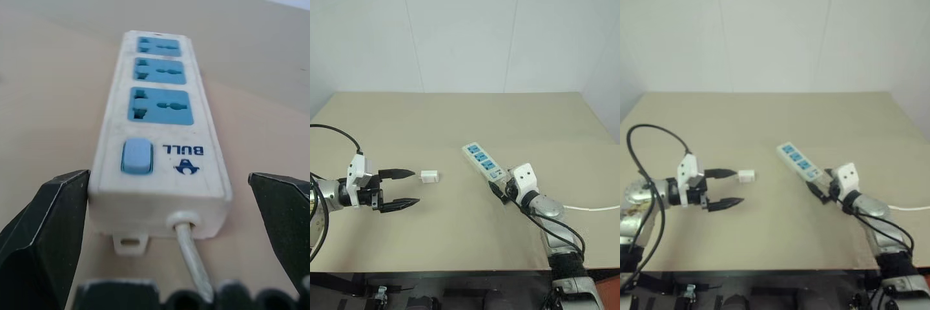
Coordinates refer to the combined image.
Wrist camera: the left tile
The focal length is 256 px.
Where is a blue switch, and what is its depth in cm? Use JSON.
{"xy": [137, 157], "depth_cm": 10.1}
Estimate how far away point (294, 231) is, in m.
0.07
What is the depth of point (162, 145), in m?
0.11
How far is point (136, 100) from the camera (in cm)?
13.7
